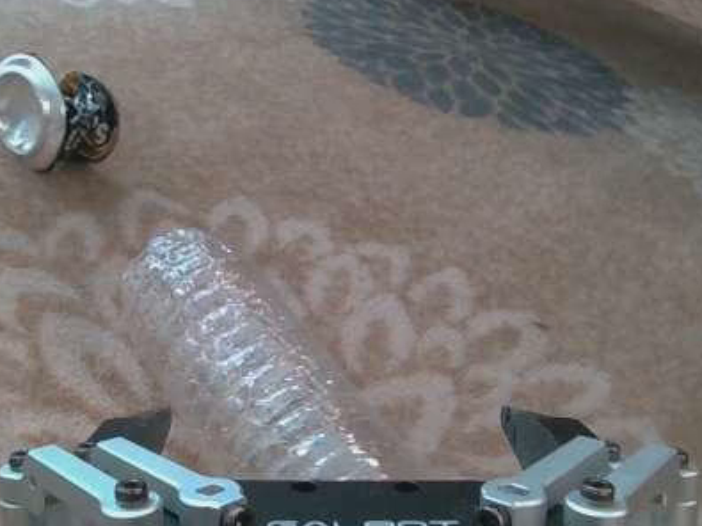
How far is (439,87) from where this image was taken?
662mm

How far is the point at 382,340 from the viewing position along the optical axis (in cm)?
36.6

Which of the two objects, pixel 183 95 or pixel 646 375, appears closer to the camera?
pixel 646 375

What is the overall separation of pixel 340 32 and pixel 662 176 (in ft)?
1.11

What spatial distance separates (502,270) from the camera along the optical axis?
0.44m

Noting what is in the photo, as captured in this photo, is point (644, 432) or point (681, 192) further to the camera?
point (681, 192)

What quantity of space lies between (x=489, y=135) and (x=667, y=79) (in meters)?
0.37

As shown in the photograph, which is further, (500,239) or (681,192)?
(681,192)

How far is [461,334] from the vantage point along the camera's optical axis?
1.265 ft

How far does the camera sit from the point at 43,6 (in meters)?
0.60

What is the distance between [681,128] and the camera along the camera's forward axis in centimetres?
72.1

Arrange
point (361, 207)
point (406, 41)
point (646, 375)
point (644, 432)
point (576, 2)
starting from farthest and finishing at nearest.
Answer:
1. point (576, 2)
2. point (406, 41)
3. point (361, 207)
4. point (646, 375)
5. point (644, 432)

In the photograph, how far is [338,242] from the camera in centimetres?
42.5

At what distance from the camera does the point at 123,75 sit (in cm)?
53.3

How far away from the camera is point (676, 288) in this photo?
1.566 ft

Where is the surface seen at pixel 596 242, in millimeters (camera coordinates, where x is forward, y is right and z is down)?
(500, 171, -14)

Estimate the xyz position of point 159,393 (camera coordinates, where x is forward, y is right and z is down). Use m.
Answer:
(0.302, -0.085, 0.058)

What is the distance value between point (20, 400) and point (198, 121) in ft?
0.90

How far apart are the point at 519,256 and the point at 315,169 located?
15.0cm

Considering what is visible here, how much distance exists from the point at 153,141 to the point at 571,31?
64.8 cm

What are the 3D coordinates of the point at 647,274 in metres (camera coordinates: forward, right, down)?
(0.483, 0.200, 0.008)

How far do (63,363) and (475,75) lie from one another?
0.53 metres

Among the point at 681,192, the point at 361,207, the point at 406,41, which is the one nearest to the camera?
the point at 361,207
